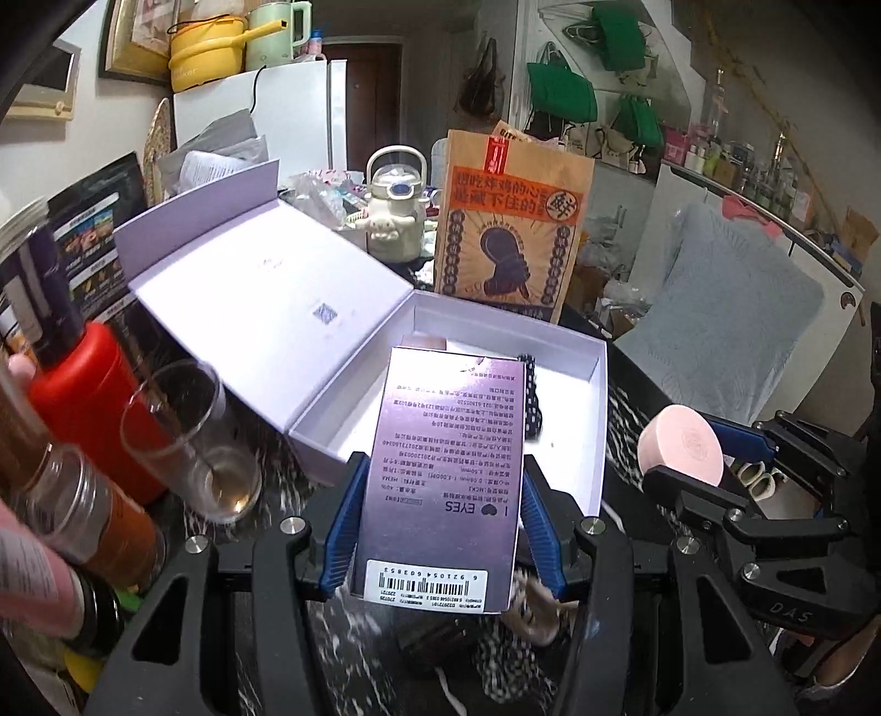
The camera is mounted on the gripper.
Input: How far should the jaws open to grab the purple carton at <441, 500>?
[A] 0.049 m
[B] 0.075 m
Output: A
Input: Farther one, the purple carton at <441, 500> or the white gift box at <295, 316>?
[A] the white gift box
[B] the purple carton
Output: A
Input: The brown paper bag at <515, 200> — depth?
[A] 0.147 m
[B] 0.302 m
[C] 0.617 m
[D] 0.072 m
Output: B
